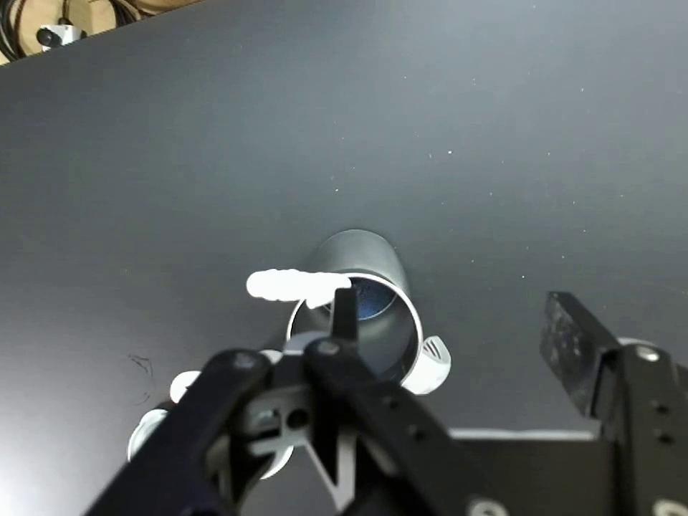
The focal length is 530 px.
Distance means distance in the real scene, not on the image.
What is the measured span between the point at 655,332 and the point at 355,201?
1.159 ft

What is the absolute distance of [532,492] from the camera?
0.269 feet

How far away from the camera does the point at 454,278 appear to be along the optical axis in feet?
1.829

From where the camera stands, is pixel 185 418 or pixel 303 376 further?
pixel 303 376

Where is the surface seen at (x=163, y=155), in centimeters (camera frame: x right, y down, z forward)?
(-18.5, -10.5, 54.6)

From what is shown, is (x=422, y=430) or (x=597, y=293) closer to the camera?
(x=422, y=430)

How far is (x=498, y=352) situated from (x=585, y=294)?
111 millimetres

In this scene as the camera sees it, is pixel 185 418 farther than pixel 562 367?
No

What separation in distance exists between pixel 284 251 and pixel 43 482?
1.264 ft

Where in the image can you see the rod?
[287,285]

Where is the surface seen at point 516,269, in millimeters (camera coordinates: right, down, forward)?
(183, 13, 554)

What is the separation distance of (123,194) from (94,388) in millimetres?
217

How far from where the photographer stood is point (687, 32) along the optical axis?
0.512m

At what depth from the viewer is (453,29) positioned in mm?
519

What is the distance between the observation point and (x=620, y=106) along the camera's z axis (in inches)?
20.65

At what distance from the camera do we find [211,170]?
0.547 m

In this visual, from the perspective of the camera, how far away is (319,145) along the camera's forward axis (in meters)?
0.540

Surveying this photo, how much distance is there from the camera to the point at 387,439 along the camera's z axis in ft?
0.280
